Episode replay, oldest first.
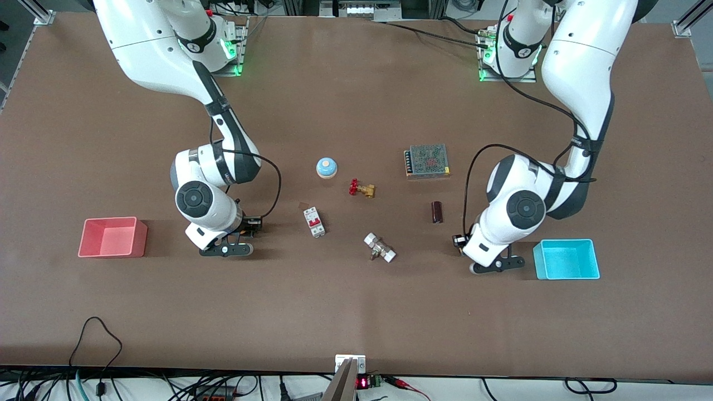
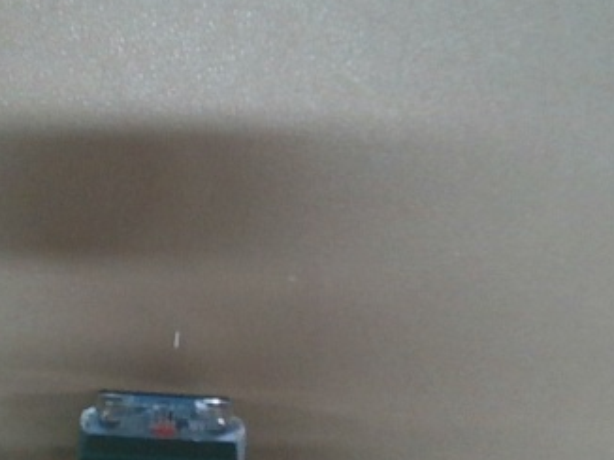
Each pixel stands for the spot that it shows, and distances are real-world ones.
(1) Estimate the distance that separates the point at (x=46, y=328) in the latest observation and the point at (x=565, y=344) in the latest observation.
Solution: approximately 12.7 centimetres
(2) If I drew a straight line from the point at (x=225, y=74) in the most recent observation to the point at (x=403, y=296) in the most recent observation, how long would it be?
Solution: approximately 6.7 centimetres
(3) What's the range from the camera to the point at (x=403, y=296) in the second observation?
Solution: approximately 18.0 centimetres
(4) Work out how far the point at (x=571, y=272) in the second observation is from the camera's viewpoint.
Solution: approximately 18.6 centimetres
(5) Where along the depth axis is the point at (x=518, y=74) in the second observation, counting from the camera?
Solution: approximately 17.6 centimetres
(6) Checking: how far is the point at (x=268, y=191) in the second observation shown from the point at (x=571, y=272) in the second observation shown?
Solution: approximately 7.7 centimetres
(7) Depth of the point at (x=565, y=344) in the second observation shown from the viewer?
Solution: approximately 18.9 centimetres
